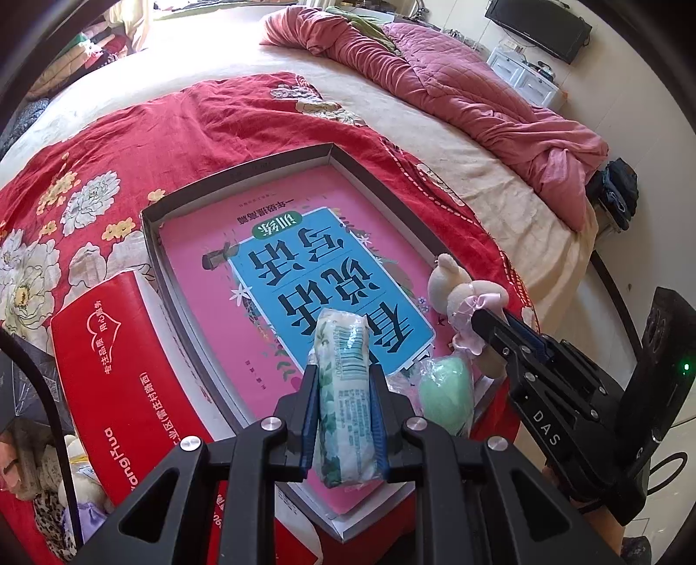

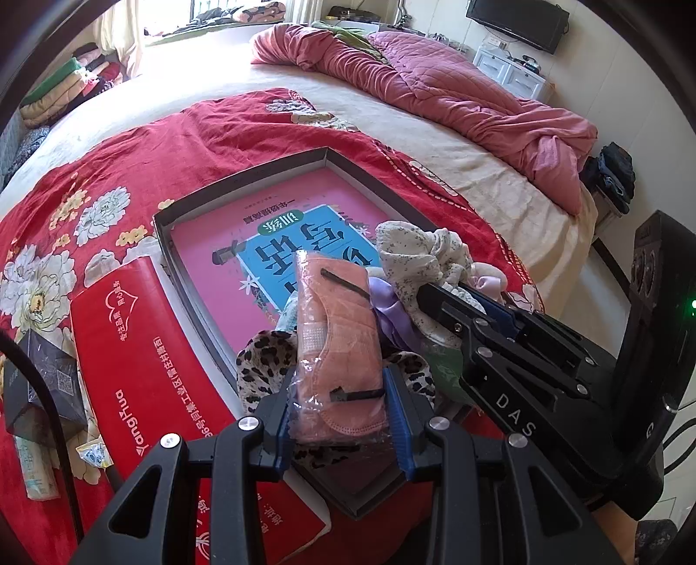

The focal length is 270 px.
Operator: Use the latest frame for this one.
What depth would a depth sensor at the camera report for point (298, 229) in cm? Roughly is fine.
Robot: It's about 25 centimetres away.
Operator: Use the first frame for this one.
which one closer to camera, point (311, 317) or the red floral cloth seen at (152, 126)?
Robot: Looks like point (311, 317).
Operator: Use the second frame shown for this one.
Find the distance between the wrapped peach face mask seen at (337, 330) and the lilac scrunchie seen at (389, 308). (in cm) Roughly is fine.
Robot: Straight line: 5 centimetres.
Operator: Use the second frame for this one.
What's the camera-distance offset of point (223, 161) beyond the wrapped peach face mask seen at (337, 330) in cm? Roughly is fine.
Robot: Approximately 19 centimetres.
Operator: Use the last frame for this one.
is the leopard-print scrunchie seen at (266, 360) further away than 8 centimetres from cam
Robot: yes
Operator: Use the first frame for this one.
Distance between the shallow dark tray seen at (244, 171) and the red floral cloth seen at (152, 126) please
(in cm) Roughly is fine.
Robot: The distance is about 27 centimetres.
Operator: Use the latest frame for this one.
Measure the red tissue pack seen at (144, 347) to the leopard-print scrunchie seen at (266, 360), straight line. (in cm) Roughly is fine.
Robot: Best guess: 6 centimetres.
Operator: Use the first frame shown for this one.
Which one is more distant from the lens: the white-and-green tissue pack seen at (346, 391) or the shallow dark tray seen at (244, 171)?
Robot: That's the shallow dark tray.
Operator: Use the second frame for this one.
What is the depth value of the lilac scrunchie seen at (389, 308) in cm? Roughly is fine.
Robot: That's 15 centimetres.
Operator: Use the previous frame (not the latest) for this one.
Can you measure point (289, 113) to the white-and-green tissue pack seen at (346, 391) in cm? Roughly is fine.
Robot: I'd say 38 centimetres.
